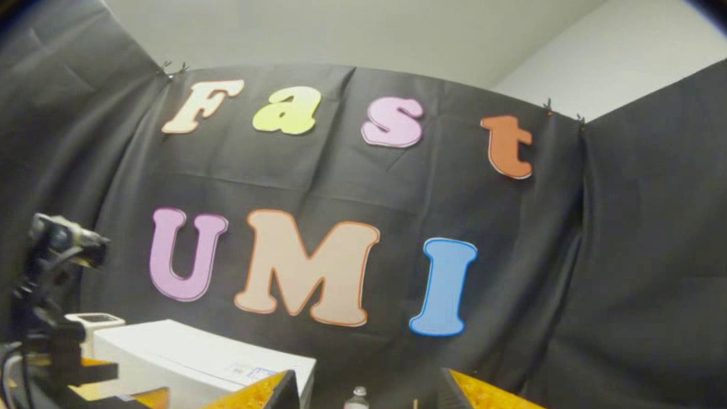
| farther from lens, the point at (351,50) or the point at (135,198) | the point at (351,50) |
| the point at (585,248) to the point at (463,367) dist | 22.6 inches |
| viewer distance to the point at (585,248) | 28.9 inches |
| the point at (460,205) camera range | 33.3 inches |
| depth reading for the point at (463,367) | 27.1 inches |
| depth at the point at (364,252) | 31.4 inches |
